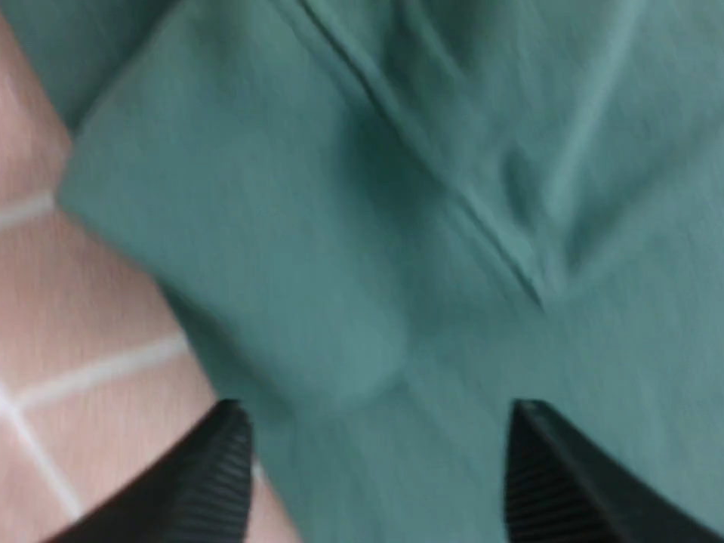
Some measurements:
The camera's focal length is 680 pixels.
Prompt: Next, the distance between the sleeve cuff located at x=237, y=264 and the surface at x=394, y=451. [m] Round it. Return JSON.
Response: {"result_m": 0.06}

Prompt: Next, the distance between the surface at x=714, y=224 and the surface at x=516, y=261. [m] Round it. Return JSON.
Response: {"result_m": 0.05}

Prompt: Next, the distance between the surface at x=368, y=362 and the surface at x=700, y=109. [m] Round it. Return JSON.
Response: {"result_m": 0.09}

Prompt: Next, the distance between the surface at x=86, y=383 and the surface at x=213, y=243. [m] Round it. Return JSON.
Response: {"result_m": 0.04}

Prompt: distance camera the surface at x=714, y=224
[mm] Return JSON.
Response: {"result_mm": 157}

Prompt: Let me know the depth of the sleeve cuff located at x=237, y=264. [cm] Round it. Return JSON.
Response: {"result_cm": 15}

